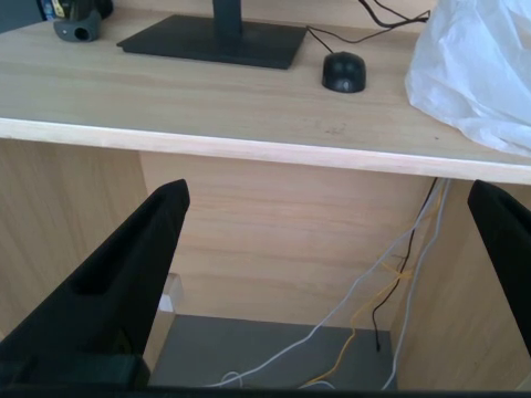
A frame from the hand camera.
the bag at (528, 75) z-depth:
28 cm
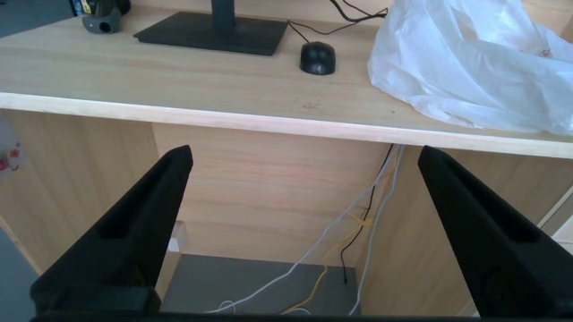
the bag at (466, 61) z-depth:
28 cm
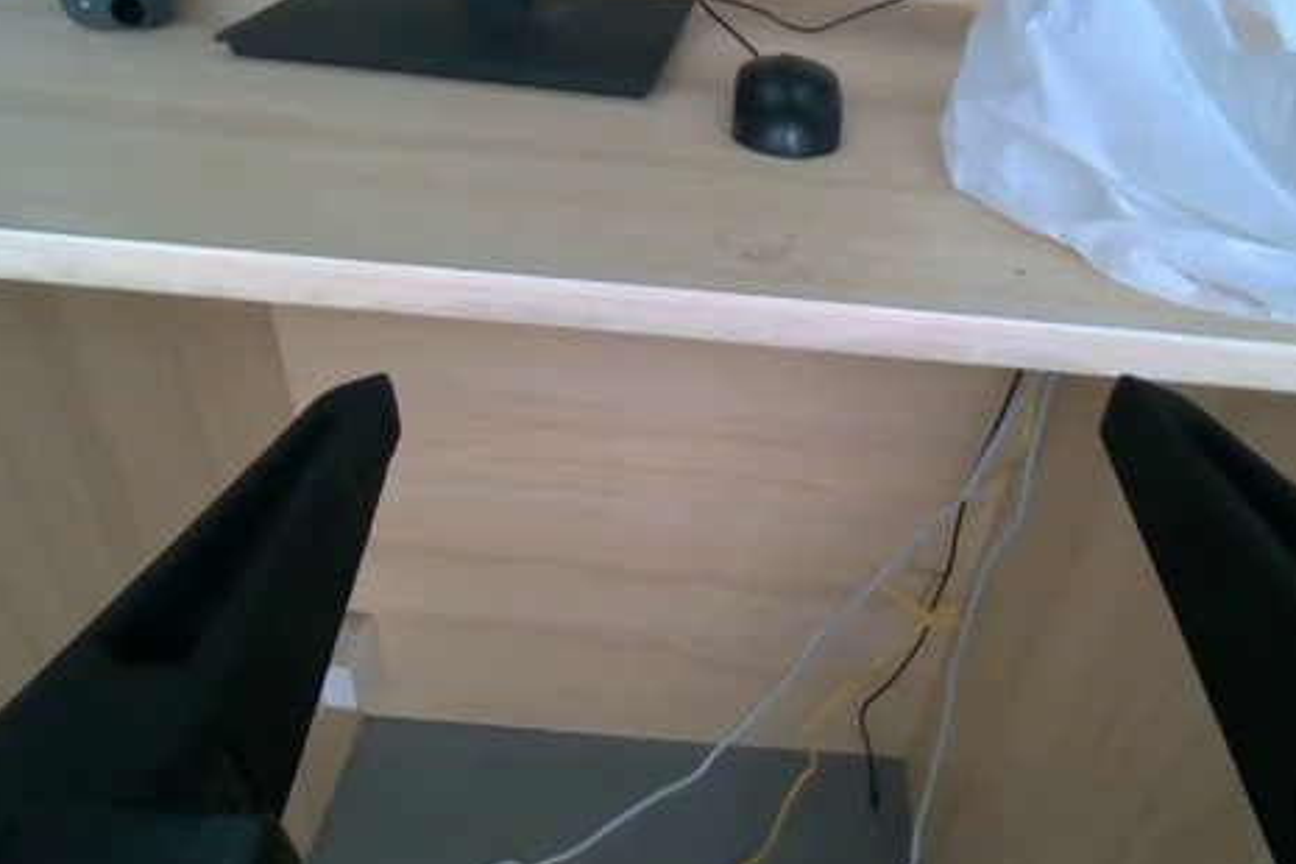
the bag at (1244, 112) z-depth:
29 cm
